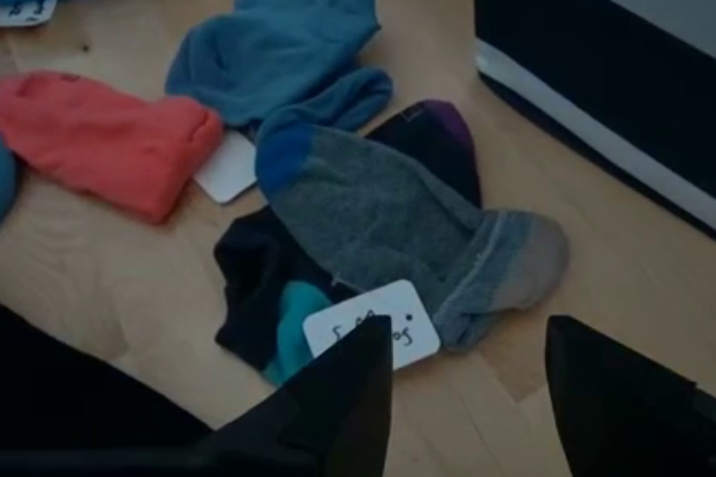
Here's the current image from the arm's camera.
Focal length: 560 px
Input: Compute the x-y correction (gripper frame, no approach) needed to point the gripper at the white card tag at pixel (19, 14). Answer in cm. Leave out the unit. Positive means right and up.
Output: (-26.1, 6.6)
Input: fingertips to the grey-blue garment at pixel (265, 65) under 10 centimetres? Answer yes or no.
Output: no
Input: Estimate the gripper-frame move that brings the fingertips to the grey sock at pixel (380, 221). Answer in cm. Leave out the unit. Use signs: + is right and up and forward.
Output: (-2.8, -2.7, 14.8)
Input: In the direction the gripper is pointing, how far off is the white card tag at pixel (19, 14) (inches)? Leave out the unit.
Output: 10.9
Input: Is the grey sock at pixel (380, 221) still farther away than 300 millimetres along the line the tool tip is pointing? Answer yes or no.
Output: no
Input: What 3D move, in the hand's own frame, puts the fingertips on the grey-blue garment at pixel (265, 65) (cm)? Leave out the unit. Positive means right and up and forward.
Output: (-9.4, 3.7, 22.3)
